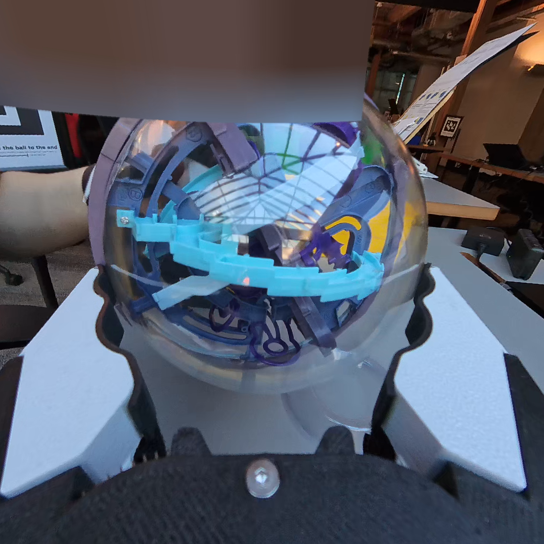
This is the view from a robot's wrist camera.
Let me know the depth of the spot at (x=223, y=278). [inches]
The distance from the camera to the spot at (x=223, y=278) is 3.8 in.

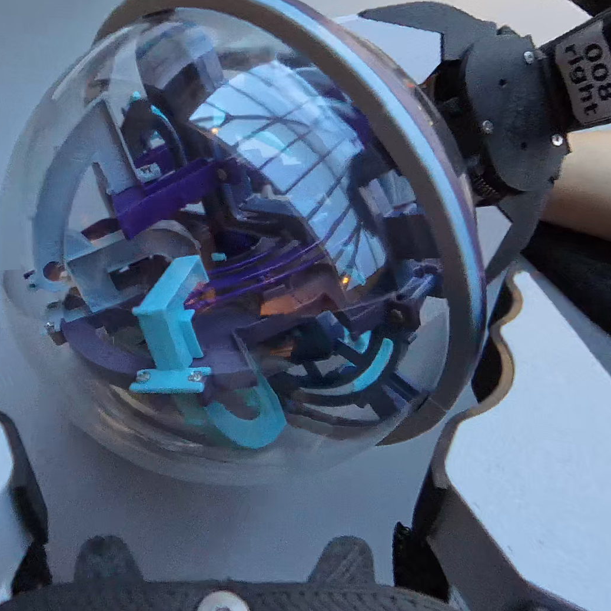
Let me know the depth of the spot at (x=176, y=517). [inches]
The distance from the camera to the spot at (x=176, y=517) is 8.5 in.

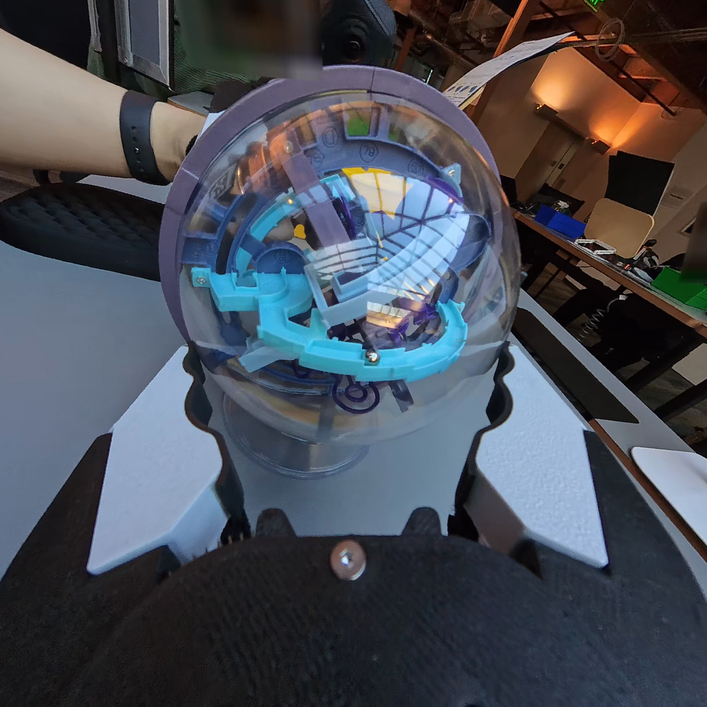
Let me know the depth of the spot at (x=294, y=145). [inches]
The distance from the camera to the spot at (x=294, y=145) is 3.9 in.

